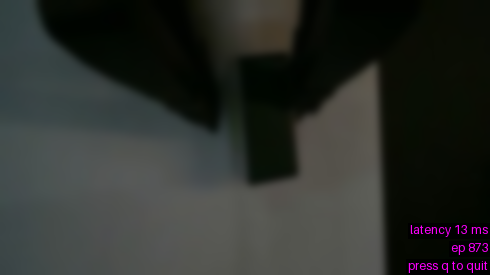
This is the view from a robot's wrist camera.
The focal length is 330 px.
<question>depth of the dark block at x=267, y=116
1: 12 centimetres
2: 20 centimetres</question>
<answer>1</answer>
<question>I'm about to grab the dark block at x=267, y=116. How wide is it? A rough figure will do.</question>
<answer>2 centimetres</answer>
